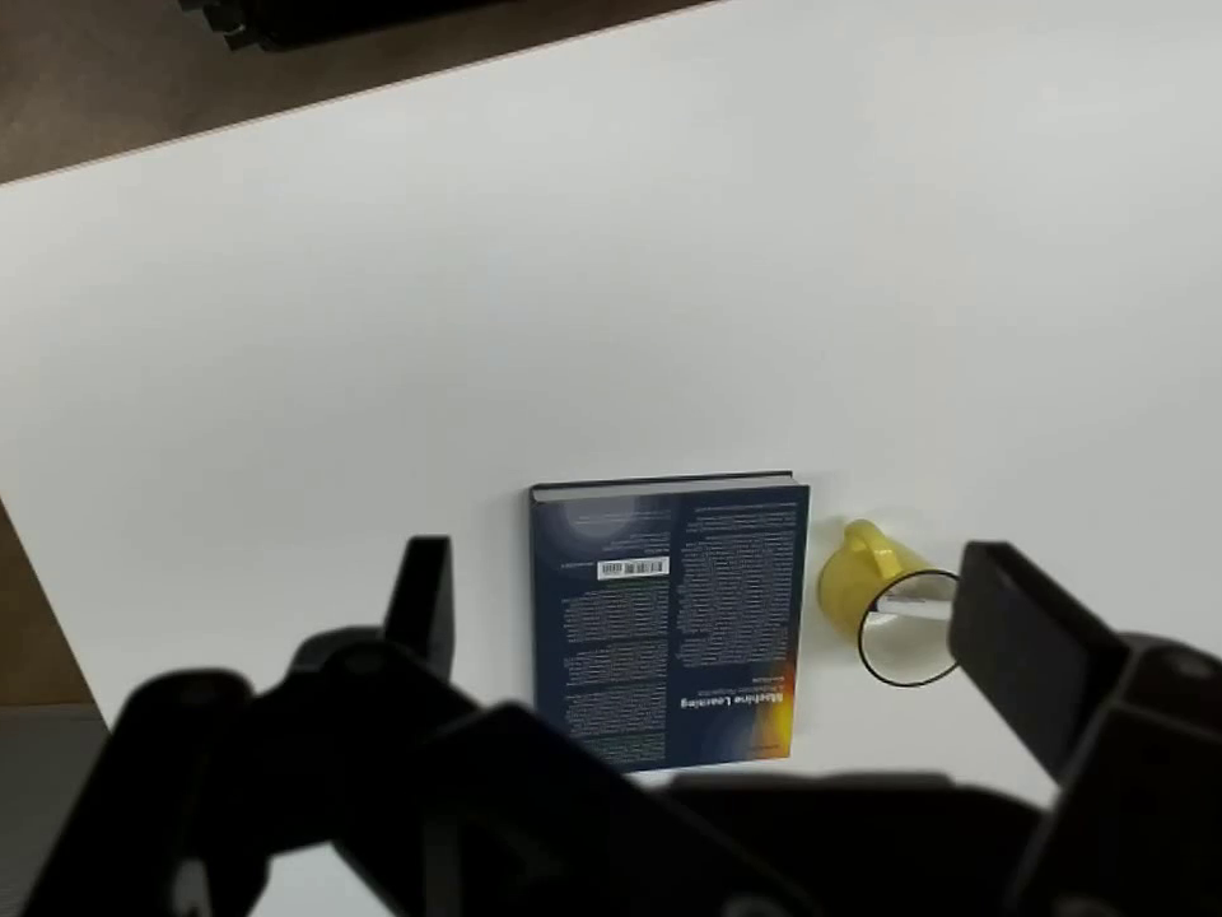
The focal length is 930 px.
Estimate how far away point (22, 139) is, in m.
1.268
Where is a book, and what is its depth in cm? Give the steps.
Position in the image: (668, 637)
Opposite edges: (530, 627), (800, 619)
Size in the image = √((800 - 530)² + (627 - 619)²) = 270 px
True size ≈ 21.1 cm
Distance = focal length × true size / size in the image = 930 × 21.1 / 270 = 72.7 cm
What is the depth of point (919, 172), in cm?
67.6
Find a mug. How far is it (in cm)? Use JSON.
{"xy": [845, 591], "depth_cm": 70.3}
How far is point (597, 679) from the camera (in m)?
0.722
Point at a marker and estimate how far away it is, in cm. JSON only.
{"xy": [912, 609], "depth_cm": 70.9}
